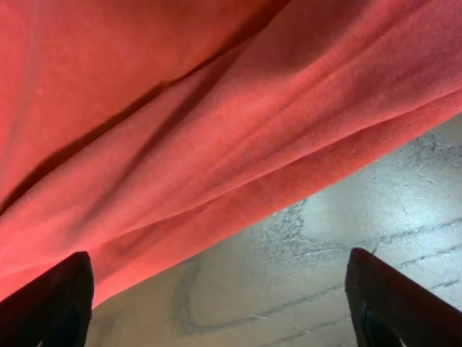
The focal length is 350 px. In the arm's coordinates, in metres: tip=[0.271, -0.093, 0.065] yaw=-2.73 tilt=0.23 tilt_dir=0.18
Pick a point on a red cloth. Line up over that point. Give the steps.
Red cloth: at (125, 99)
Spot straight below the gripper: (254, 166)
Offset right in the image ≈ -0.062 m
Offset up in the image ≈ 0.028 m
Image right, in the arm's axes = (cos(yaw), sin(yaw)) = (cos(-2.73), sin(-2.73)) = (-0.916, -0.400)
Image up, in the arm's axes = (-sin(yaw), cos(yaw)) = (0.400, -0.916)
Move = offset right * image right + offset up * image up = -0.062 * (-0.916, -0.400) + 0.028 * (0.400, -0.916) = (0.068, -0.001) m
Target = tip + move = (0.271, -0.093) + (0.068, -0.001) = (0.339, -0.094) m
Length of the move = sqrt(0.068^2 + (-0.001)^2) = 0.068 m
Already lined up (within 0.02 m)? 0.068 >= 0.02, so no
